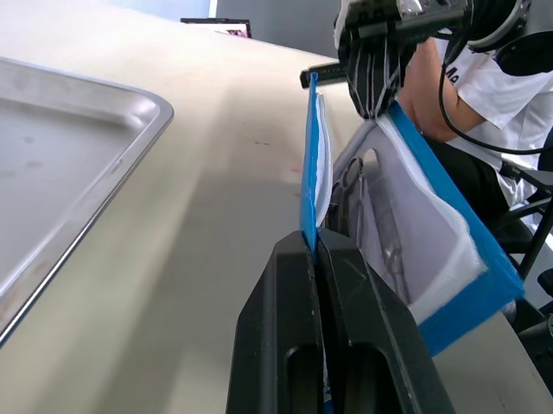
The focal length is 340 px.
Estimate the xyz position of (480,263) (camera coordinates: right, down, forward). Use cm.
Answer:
(5.7, 1.6, 9.3)

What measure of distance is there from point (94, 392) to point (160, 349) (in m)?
0.026

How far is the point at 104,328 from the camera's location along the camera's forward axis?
5.52 inches

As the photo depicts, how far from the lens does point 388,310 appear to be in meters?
0.064

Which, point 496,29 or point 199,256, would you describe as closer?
point 199,256

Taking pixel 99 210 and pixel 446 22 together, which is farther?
pixel 446 22

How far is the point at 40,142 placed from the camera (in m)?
0.242

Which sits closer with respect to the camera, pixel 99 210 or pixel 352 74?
pixel 99 210

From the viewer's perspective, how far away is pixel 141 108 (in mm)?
284

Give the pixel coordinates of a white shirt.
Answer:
[485, 87]

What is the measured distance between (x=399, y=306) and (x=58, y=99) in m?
0.325

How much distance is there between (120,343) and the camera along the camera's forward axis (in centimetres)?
13.7

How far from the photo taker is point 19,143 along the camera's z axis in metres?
0.237

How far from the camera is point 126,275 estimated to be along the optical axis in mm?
163

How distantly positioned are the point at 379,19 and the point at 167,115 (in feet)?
0.552

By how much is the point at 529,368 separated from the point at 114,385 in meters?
0.195

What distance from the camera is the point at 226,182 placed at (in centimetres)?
24.5

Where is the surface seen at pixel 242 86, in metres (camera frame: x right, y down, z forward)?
(-0.043, -0.147, 0.414)
